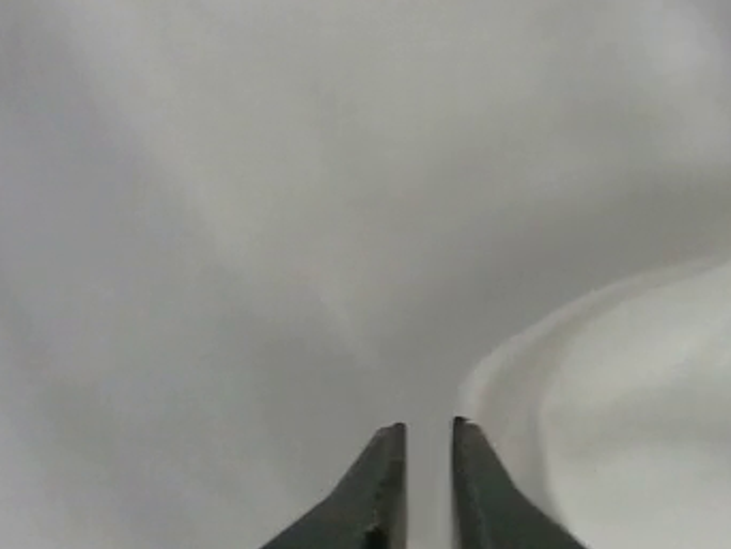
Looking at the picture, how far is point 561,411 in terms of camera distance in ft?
0.661

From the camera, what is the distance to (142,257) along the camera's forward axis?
18.8 cm

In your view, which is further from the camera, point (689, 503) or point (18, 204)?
point (689, 503)

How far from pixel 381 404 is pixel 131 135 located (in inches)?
3.19

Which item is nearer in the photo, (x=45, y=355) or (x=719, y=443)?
(x=45, y=355)

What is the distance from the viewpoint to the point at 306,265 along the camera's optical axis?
0.192 m

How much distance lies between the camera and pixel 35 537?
0.608ft

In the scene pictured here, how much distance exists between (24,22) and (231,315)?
0.244 feet

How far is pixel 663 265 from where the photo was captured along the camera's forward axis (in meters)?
0.203

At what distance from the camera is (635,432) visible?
0.204 m

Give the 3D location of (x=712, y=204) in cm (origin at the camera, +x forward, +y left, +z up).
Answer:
(20.4, -8.6, 1.8)

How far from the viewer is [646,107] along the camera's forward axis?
0.658 feet

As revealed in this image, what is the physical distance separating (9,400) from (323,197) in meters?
0.081

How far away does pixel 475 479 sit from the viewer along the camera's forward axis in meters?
0.109

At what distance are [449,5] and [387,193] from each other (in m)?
0.045

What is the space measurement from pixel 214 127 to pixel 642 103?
0.330 feet

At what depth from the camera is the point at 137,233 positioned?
7.39 inches

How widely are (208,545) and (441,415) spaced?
0.200 ft

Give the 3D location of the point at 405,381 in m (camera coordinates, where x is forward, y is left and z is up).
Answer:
(0.195, -0.009, -0.025)

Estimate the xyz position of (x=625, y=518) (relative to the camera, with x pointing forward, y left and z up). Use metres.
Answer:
(0.204, -0.066, -0.062)

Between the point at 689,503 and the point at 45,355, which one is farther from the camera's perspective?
the point at 689,503
